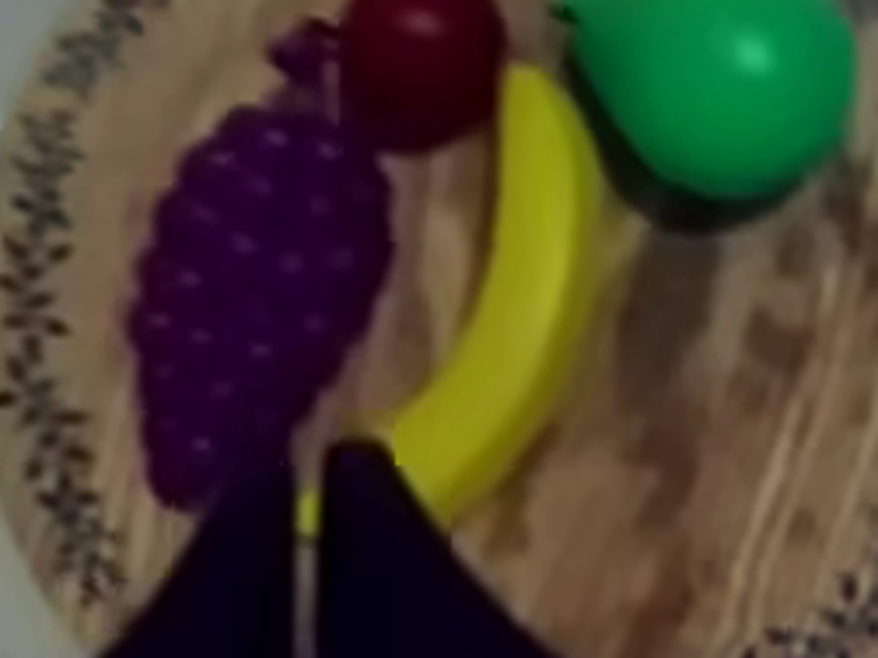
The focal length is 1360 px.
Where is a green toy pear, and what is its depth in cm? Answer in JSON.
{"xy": [711, 47], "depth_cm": 34.5}
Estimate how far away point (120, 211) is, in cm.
42.9
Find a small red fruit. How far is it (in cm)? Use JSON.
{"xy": [425, 19], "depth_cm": 38.0}
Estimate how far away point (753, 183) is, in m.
0.352
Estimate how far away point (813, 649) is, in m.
0.352
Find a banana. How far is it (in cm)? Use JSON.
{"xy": [459, 435], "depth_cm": 36.4}
